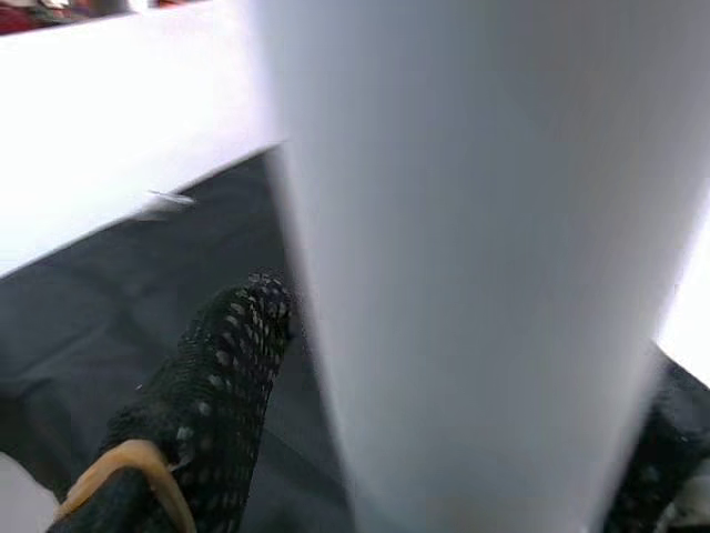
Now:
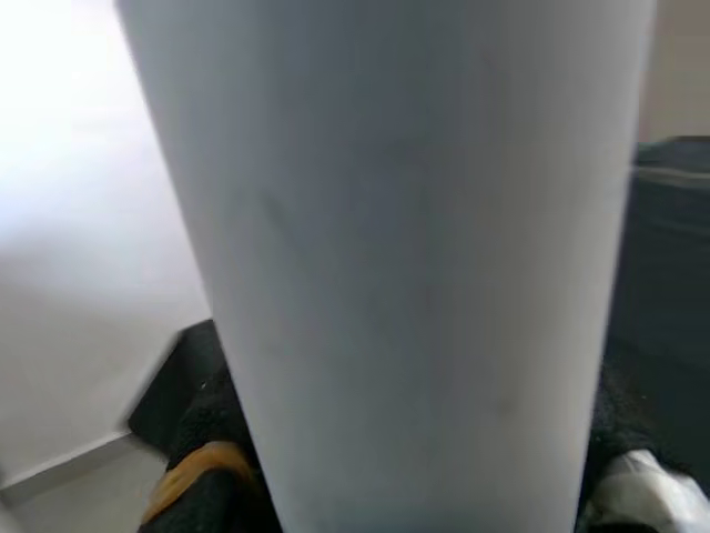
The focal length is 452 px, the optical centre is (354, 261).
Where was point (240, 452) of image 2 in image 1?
on the gripper
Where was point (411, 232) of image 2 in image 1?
out of view
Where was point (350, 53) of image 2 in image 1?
out of view
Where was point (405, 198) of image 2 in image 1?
out of view
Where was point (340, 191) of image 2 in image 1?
out of view
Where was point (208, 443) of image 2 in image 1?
on the gripper
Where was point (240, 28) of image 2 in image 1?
out of view
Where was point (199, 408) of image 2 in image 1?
on the gripper
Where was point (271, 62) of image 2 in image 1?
out of view
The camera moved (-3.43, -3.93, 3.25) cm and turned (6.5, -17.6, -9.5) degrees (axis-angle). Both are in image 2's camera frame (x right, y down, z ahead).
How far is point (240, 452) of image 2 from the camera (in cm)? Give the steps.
Same point in image 1: it moves with the camera, so can't triangulate
Depth ≈ 6.3 cm
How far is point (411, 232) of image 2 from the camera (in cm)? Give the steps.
Same point in image 1: out of view, so can't triangulate
Depth ≈ 4.4 cm
